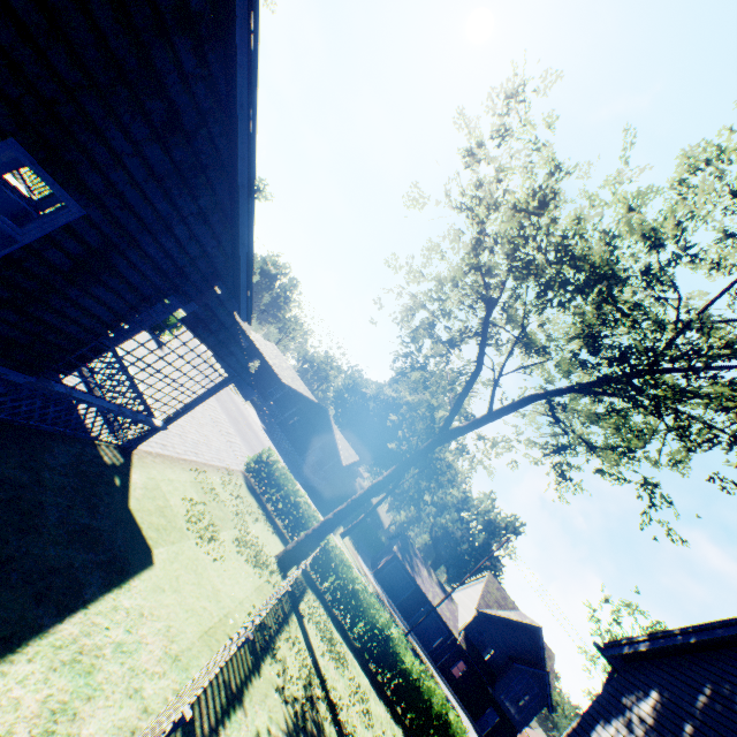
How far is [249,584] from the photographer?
1116 centimetres

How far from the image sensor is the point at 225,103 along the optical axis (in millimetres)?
4660

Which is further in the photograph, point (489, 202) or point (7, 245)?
point (489, 202)

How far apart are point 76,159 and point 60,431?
19.6ft

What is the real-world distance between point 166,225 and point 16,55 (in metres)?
2.29

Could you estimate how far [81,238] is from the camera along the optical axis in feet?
15.9

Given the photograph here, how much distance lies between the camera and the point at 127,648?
18.9ft

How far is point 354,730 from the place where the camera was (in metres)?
11.0

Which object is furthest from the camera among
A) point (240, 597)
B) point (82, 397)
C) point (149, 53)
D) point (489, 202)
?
point (489, 202)

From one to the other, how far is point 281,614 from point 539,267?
15.0 metres

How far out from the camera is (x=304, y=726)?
28.7 feet

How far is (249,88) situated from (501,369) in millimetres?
13137

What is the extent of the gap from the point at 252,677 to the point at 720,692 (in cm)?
943

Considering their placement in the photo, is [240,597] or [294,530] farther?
[294,530]

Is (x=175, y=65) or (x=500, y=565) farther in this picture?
(x=500, y=565)

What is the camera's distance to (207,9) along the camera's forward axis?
384cm

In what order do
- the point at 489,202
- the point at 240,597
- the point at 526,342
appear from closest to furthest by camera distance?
the point at 240,597 < the point at 489,202 < the point at 526,342

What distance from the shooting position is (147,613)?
21.8 feet

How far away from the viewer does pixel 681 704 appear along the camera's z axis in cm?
739

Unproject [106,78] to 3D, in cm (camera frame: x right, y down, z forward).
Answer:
(-267, -296, 376)

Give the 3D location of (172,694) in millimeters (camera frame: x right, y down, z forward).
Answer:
(-3166, 5264, 5941)

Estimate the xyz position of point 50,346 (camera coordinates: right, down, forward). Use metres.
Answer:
(-5.03, -0.35, 5.82)

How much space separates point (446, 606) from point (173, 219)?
4792cm
